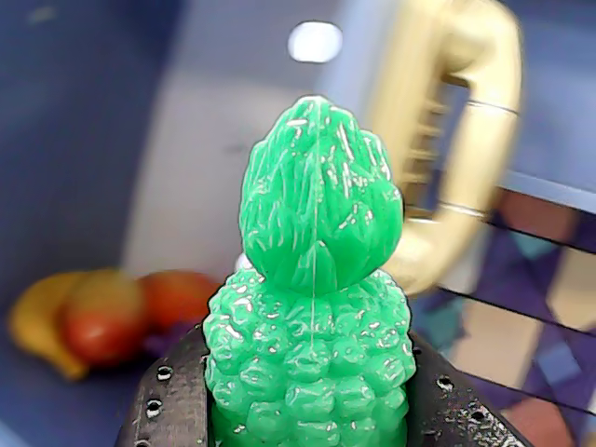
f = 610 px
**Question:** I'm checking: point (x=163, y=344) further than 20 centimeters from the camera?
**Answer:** Yes.

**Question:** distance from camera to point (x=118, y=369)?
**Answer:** 38.9 centimeters.

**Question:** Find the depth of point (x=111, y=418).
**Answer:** 33.3 centimeters.

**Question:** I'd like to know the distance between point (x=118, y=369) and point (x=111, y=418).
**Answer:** 5.9 centimeters.

